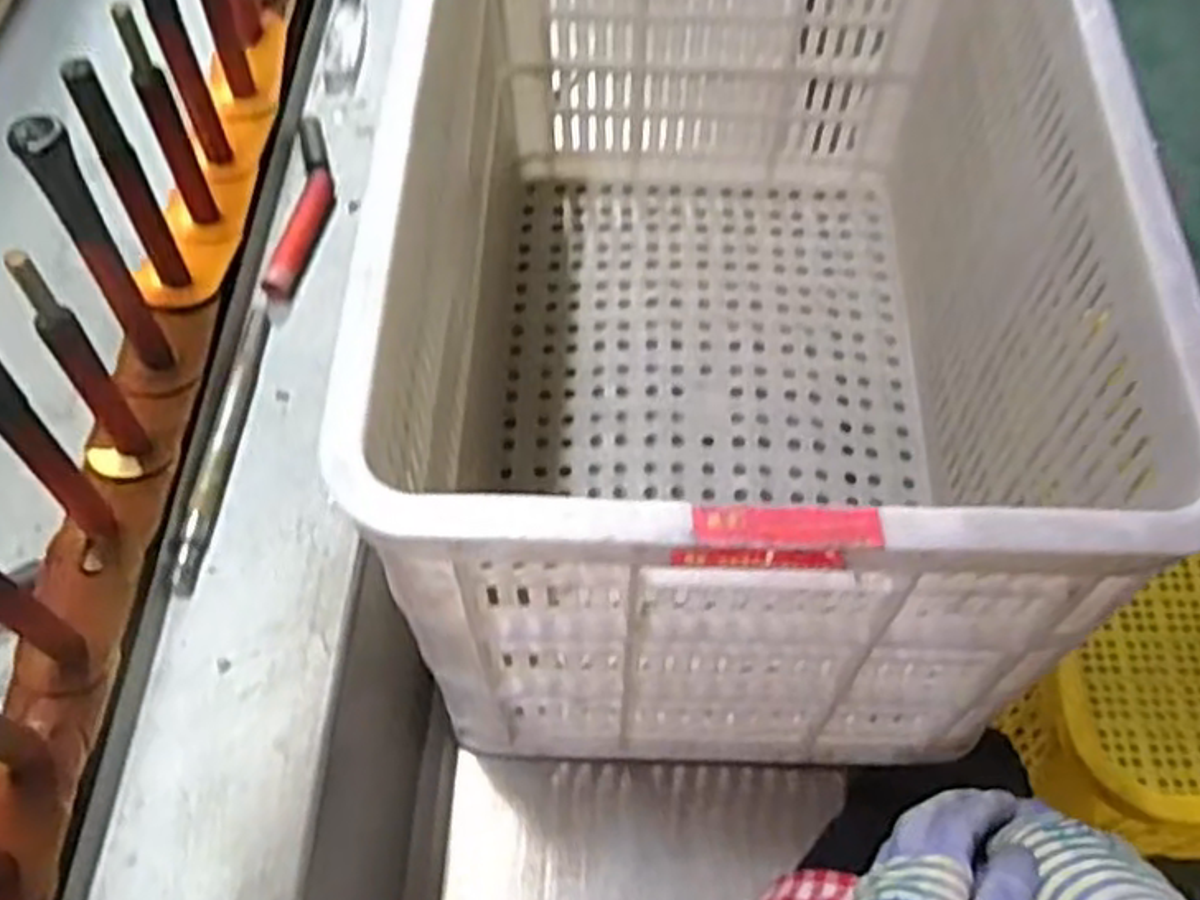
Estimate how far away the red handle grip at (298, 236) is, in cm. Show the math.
Edges: (330, 171), (270, 302)
Actual size ≈ 8.5 cm
Apparent size = √((330 − 270)² + (302 − 171)²) = 144 px
Focal length ≈ 1010 px
Depth = focal length × actual size ÷ apparent size = 1010 × 8.5 ÷ 144 = 59.6 cm
